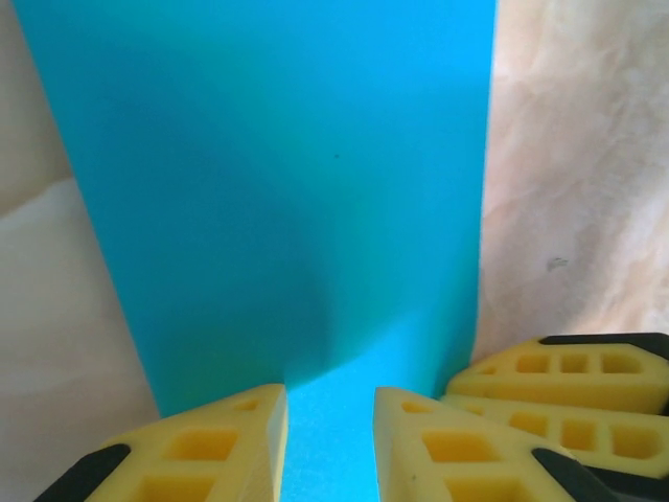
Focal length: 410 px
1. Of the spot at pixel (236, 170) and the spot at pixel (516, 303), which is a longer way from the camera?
spot at pixel (516, 303)
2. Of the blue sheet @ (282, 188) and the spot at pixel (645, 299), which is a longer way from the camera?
spot at pixel (645, 299)
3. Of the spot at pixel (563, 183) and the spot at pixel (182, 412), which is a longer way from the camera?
spot at pixel (563, 183)
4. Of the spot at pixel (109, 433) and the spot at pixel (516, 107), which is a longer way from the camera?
spot at pixel (516, 107)
